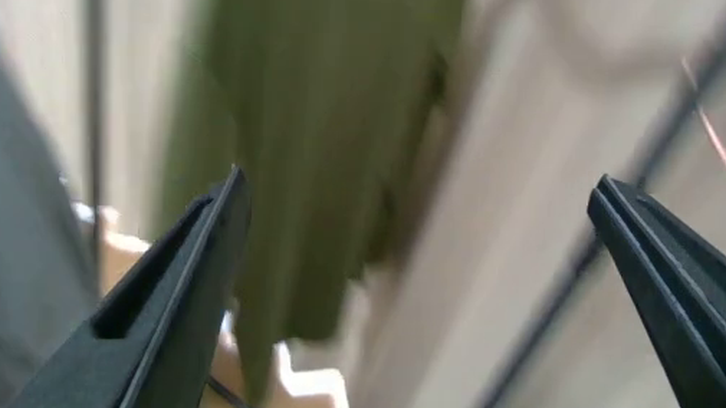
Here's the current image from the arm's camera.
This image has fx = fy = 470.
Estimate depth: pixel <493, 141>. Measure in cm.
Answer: 62.5 cm
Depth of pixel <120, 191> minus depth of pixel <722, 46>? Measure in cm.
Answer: 59.2 cm
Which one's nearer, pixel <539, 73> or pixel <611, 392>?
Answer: pixel <539, 73>
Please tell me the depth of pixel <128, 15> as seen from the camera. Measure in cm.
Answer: 82.5 cm
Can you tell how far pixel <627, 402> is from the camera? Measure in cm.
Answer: 71.3 cm
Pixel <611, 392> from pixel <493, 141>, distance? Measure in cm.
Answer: 45.9 cm
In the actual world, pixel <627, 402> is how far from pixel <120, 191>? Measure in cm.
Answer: 107.3 cm
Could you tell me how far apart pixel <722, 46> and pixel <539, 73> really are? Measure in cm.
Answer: 18.5 cm
